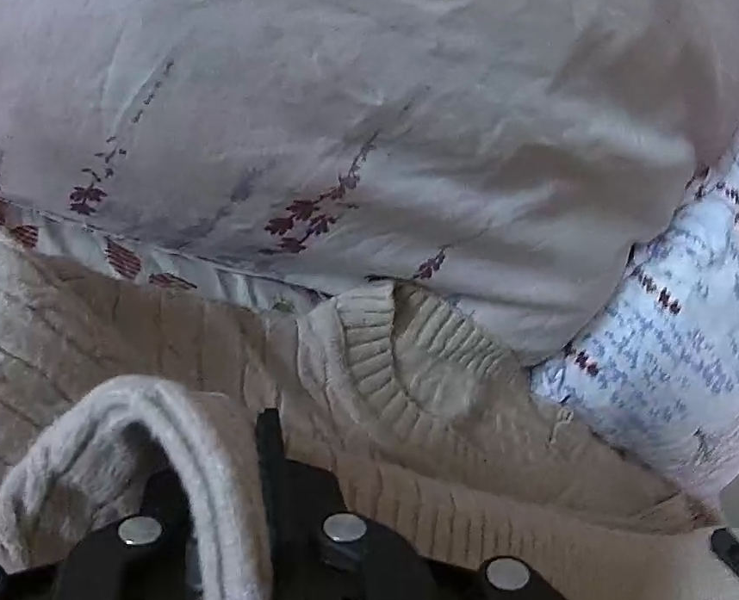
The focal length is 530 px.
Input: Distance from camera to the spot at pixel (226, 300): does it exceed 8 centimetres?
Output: yes
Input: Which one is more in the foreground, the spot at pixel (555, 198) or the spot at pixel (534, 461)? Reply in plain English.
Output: Of the spot at pixel (555, 198) and the spot at pixel (534, 461), the camera is closer to the spot at pixel (555, 198).
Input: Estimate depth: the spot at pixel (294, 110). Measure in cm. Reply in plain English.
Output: Relative to the camera, the spot at pixel (294, 110) sits at a depth of 12.3 centimetres.
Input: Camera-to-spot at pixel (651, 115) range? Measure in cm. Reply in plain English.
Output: Looking through the camera, the spot at pixel (651, 115) is about 18.1 centimetres away.
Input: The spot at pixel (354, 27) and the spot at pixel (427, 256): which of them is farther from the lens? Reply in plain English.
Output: Of the pair the spot at pixel (354, 27) and the spot at pixel (427, 256), the one farther out is the spot at pixel (427, 256).
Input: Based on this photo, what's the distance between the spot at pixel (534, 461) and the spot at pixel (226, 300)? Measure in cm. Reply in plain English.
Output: Going straight from the spot at pixel (534, 461) to the spot at pixel (226, 300) covers 18.7 centimetres.
